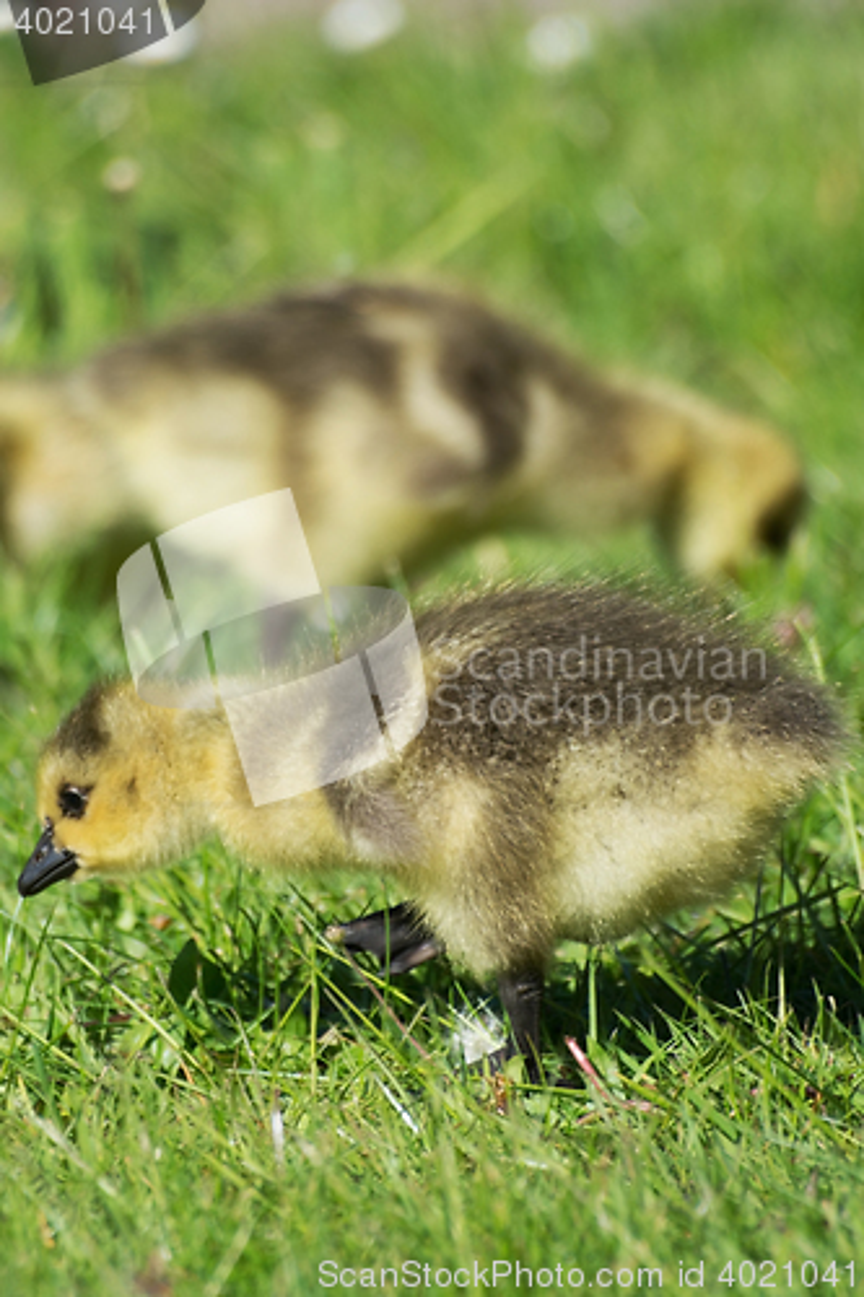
1. how long the gosling at (494, 779) is? Tell me briefly.
I'd guess 20.0 cm.
2. distance camera the gosling at (494, 779)
Tell me briefly.
60.0 cm, roughly.
